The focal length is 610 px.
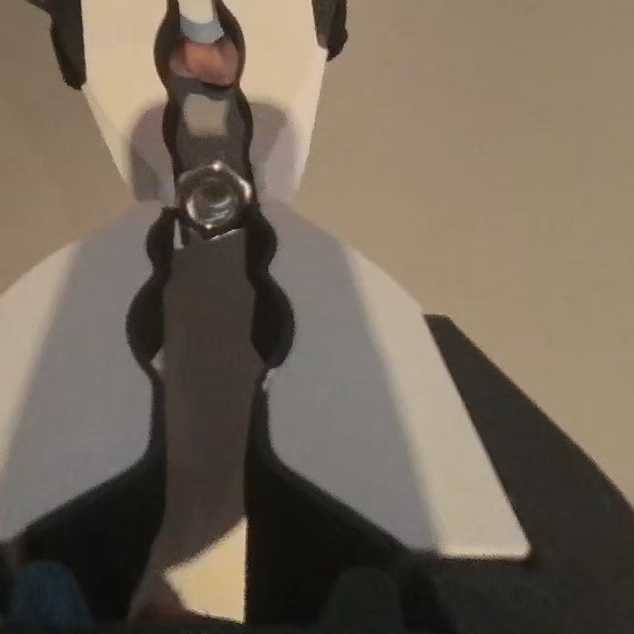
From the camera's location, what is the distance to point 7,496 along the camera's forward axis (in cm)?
6.4

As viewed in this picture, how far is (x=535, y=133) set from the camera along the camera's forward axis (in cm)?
32.9

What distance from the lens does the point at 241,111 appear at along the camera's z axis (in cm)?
17.6

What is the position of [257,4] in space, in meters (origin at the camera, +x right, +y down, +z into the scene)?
(-0.018, -0.091, 0.169)

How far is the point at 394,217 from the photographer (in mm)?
318

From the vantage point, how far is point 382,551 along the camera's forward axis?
0.223ft

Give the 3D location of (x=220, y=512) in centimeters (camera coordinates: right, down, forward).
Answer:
(-4.9, 9.0, 29.9)

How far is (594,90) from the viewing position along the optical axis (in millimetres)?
334

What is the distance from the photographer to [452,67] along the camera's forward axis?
32.6 centimetres

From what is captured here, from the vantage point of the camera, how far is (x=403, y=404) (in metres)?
0.08

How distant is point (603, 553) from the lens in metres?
0.07

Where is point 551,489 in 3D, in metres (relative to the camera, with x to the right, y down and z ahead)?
(0.025, 0.019, 0.077)
